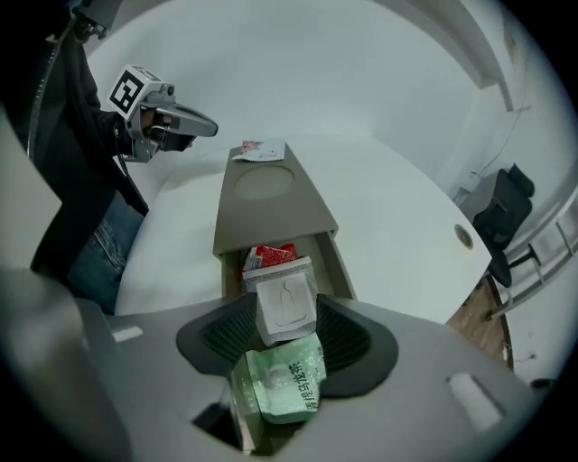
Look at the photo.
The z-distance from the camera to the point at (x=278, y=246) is 162 millimeters.
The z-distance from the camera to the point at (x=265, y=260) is 150 millimeters.
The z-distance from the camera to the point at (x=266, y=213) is 138 millimeters.
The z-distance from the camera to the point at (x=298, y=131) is 434 millimeters.
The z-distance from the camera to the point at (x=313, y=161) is 334 millimeters.
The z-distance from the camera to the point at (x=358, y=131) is 459 millimeters.
